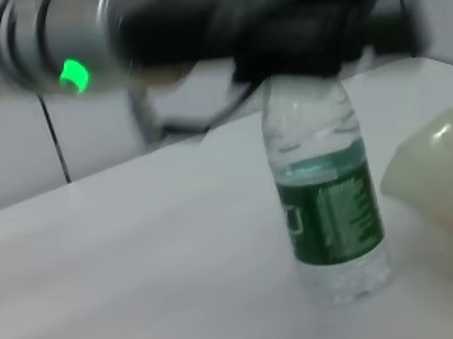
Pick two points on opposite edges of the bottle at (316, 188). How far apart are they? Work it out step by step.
Actual size ≈ 5.8 cm
Edges: (279, 199), (370, 174)
Size in pixels = √((370 - 279)² + (199 - 174)²) = 94 px
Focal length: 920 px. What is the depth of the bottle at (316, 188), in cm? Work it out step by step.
Distance from the camera = focal length × actual size / size in pixels = 920 × 5.8 / 94 = 56.8 cm
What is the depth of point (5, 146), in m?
0.890
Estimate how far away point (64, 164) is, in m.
0.917
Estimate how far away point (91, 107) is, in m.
0.919
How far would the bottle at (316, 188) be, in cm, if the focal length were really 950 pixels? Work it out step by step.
Distance from the camera = focal length × actual size / size in pixels = 950 × 5.8 / 94 = 58.6 cm
